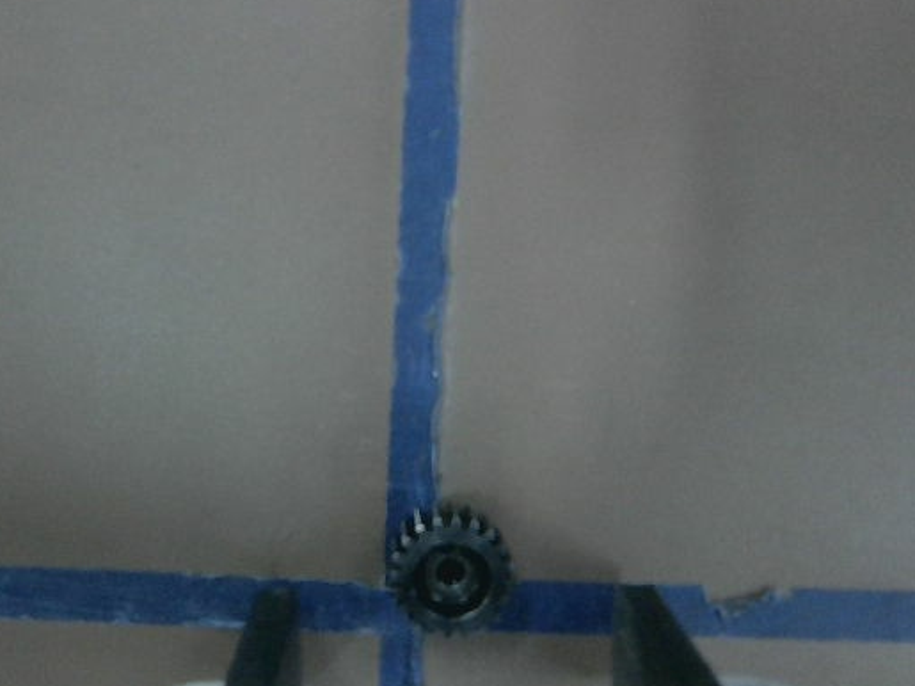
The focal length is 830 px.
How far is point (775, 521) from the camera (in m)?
0.159
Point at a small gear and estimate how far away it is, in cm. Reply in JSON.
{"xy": [450, 564], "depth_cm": 15.3}
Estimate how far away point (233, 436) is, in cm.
15.6
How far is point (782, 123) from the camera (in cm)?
14.8
